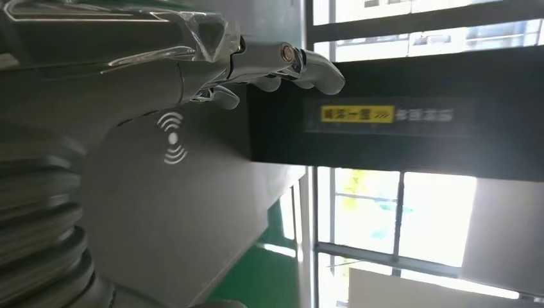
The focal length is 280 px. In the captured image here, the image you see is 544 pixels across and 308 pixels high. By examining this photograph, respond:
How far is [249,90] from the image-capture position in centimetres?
41.4
